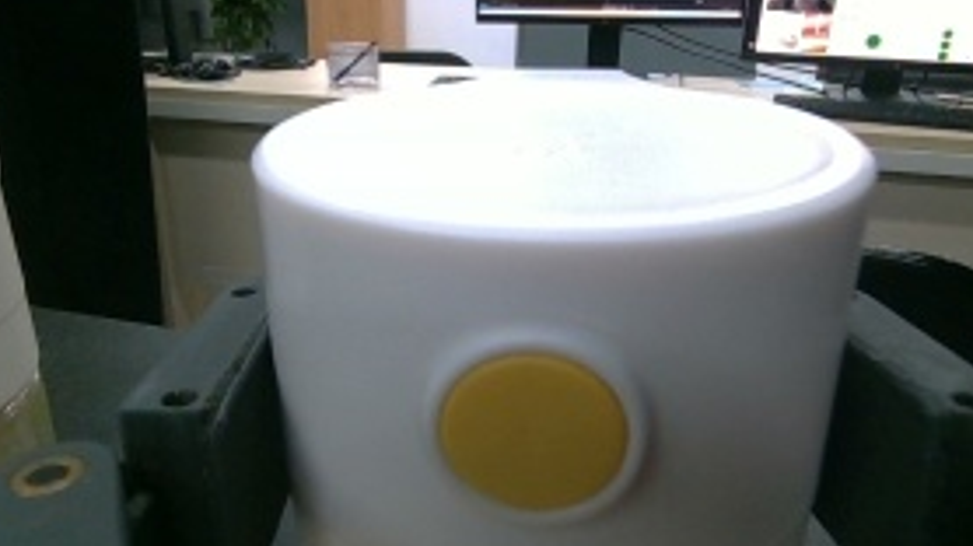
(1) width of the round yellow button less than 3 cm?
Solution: yes
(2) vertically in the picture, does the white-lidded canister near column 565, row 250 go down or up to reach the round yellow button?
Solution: down
